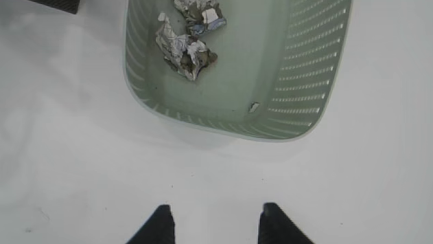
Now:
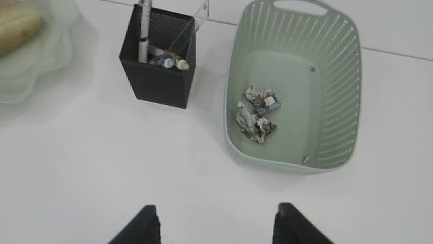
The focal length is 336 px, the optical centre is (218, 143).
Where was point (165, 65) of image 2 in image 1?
out of view
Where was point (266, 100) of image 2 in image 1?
[205, 13]
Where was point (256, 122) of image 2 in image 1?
[186, 49]
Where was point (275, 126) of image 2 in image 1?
[215, 56]
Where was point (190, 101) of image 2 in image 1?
[82, 3]
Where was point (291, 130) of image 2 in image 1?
[237, 65]
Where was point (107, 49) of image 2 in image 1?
out of view
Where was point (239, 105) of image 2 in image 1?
[160, 18]
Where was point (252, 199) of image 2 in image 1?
[173, 161]
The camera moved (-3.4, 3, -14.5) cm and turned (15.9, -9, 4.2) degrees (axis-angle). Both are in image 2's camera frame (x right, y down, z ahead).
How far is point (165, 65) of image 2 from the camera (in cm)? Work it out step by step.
Same point in image 1: out of view, so can't triangulate
Depth by eye ≈ 36.0 cm
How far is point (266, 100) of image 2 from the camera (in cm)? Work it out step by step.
Same point in image 1: (205, 13)
Lens distortion: small
Corrected for the turn = (205, 13) rotated by (-15.9, 9, -4.2) degrees = (252, 111)
Shift in x = 252 − 266 = -14 px
Pixels from centre = 252 − 218 = 34 px
Depth = (focal length × move right − pixels from centre × move ahead) / shift = (336 × (-3.4) − 34 × (-14.5)) / (-14) = (-1142.4 − (-493)) / (-14) = -649.4 / (-14) = 46.4 cm
